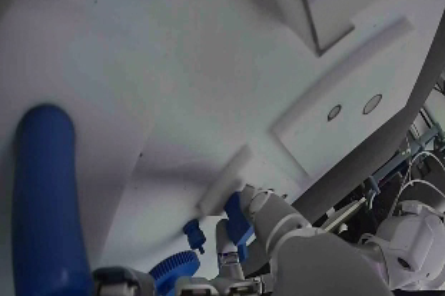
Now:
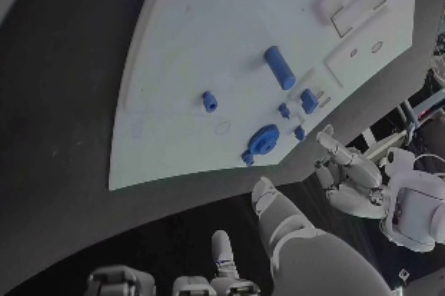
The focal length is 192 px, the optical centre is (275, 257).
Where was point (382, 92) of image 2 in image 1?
[354, 169]
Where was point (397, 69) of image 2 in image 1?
[377, 139]
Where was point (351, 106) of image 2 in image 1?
[315, 194]
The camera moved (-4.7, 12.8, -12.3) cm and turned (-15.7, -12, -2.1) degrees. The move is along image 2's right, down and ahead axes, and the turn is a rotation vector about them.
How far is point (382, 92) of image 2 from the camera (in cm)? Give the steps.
Same point in image 1: (354, 169)
Lens distortion: too large to triangulate
Estimated depth: about 39.7 cm
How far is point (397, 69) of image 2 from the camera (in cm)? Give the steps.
Same point in image 1: (377, 139)
Lens distortion: too large to triangulate
Estimated depth: about 30.8 cm
